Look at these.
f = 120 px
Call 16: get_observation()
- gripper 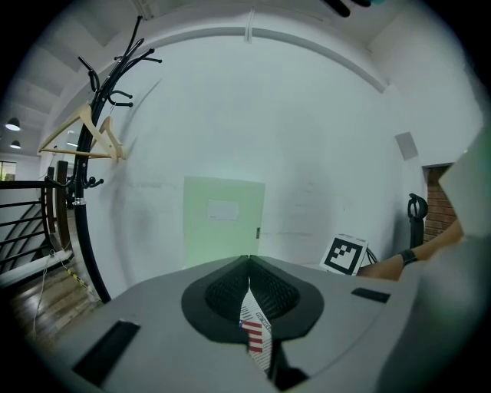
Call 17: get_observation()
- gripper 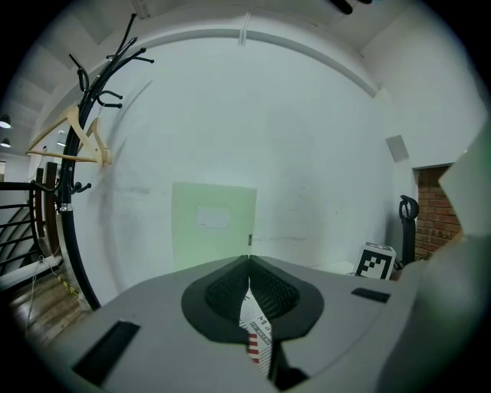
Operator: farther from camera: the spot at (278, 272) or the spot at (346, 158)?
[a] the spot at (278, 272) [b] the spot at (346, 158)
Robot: [b] the spot at (346, 158)
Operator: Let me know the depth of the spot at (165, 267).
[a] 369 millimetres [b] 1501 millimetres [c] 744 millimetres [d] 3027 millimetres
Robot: [a] 369 millimetres
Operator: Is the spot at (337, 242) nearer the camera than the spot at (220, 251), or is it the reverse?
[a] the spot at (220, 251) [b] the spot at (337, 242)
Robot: [a] the spot at (220, 251)
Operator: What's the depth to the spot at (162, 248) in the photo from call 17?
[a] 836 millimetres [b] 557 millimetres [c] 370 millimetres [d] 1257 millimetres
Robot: [c] 370 millimetres
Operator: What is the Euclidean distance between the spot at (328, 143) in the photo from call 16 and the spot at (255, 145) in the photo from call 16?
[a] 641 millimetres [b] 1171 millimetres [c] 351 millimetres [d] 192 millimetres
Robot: [c] 351 millimetres
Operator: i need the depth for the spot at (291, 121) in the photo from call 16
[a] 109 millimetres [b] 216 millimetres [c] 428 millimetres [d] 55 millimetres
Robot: [c] 428 millimetres
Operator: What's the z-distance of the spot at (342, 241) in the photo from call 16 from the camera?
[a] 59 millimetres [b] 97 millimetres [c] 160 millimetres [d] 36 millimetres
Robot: [c] 160 millimetres
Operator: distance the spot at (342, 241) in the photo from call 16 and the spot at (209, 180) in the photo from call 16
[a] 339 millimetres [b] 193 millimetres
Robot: [a] 339 millimetres
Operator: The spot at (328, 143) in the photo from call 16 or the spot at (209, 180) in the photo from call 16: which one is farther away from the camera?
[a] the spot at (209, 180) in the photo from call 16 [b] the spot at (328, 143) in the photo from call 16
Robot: [b] the spot at (328, 143) in the photo from call 16
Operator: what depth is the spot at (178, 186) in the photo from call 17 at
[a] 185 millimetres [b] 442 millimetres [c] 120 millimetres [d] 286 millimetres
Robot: [d] 286 millimetres
